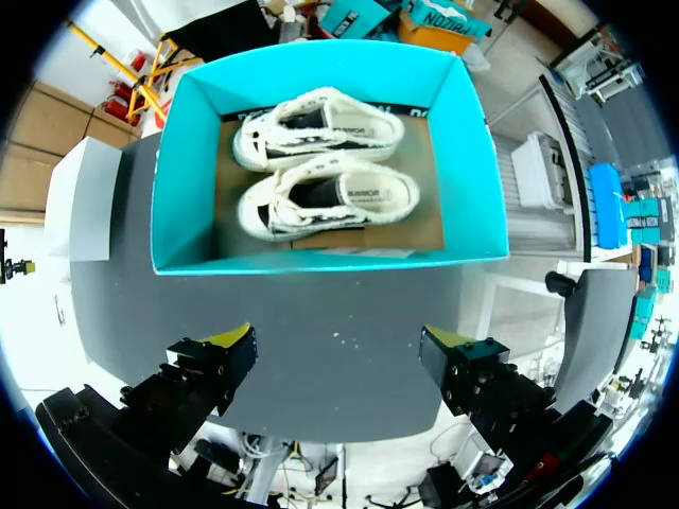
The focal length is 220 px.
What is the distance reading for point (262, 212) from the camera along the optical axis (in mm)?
282

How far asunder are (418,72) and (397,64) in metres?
0.036

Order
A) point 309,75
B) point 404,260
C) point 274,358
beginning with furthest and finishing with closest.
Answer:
point 274,358, point 309,75, point 404,260

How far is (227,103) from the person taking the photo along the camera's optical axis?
0.924ft

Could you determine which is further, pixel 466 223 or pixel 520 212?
pixel 520 212

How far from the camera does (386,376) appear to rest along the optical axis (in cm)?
35.1

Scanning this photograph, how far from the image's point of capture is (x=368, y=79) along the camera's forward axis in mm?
259

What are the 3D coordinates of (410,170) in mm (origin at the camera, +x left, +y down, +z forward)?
(-117, -133, 340)

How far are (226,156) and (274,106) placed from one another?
0.393 ft

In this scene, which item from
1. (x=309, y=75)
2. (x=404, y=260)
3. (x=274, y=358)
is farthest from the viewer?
(x=274, y=358)

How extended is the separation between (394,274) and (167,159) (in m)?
0.370

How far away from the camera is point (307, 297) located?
0.349 metres

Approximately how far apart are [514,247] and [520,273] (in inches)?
2.29

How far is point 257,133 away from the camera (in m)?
0.275

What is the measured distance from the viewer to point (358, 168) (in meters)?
0.271

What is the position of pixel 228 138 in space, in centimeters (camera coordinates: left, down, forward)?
(19.8, -20.3, 33.2)

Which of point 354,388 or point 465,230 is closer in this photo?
point 465,230

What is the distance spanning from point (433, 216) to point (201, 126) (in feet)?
1.333

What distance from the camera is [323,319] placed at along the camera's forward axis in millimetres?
350

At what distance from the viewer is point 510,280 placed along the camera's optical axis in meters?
0.353

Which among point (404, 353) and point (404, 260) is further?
point (404, 353)

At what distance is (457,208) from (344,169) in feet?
0.572

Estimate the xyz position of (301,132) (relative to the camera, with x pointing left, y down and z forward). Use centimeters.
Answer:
(4.5, -14.5, 24.4)
